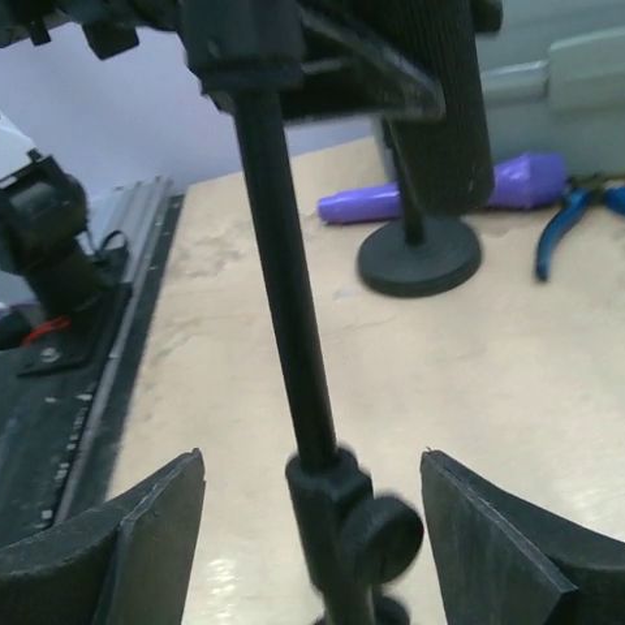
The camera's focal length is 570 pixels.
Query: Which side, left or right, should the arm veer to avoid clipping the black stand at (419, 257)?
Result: left
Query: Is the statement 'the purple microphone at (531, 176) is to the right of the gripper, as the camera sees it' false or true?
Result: true
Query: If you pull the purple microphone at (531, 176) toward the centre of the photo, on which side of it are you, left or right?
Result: left
